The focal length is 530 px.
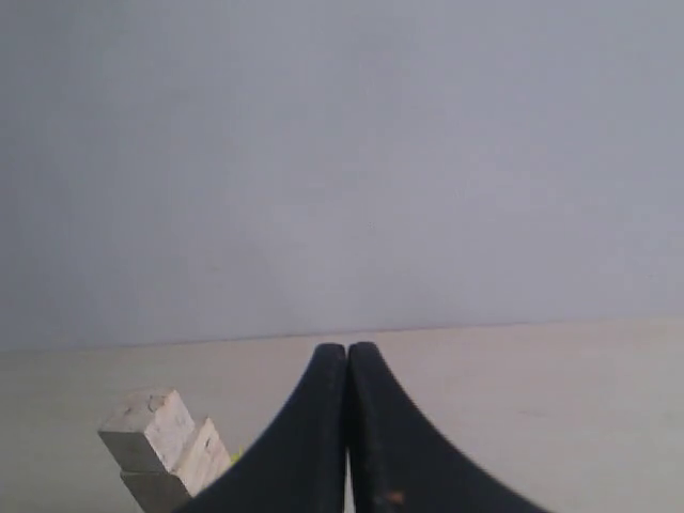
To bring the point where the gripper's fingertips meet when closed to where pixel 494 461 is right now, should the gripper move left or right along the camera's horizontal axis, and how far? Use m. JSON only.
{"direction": "right", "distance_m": 0.145}

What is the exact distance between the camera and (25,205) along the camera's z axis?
727 millimetres

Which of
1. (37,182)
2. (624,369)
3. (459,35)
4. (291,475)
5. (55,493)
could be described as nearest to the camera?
(291,475)

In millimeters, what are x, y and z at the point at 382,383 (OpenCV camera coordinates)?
(8, 27, 96)

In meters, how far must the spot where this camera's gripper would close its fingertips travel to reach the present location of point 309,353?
0.613

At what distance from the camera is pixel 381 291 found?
2.234 ft

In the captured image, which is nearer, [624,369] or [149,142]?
[624,369]

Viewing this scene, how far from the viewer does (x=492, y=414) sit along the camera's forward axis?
552 millimetres

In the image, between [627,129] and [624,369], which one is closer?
[627,129]

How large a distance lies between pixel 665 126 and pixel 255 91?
1.338 ft

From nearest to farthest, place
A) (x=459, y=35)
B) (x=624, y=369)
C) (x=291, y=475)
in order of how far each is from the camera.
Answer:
(x=291, y=475)
(x=459, y=35)
(x=624, y=369)

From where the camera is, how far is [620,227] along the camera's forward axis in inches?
22.31

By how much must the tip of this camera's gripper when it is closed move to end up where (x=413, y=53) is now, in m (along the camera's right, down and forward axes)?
(0.069, -0.211, 0.396)

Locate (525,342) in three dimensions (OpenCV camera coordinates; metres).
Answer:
(0.220, 0.127, 0.630)

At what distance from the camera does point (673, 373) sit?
1.763 ft

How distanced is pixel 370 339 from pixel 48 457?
0.435m

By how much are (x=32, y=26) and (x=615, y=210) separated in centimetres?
65.7

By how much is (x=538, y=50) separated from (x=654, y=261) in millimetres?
269

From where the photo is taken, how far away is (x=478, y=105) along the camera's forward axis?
20.85 inches

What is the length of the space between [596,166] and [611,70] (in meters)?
0.096

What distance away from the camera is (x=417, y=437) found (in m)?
0.079

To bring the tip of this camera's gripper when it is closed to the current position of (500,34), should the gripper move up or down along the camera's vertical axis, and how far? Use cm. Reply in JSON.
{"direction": "up", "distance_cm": 22.0}

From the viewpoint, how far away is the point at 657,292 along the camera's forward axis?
23.54 inches

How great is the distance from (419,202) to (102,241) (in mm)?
443

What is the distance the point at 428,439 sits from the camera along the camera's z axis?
0.078 meters

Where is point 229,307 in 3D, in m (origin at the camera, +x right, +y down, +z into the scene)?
(-0.158, 0.102, 0.752)
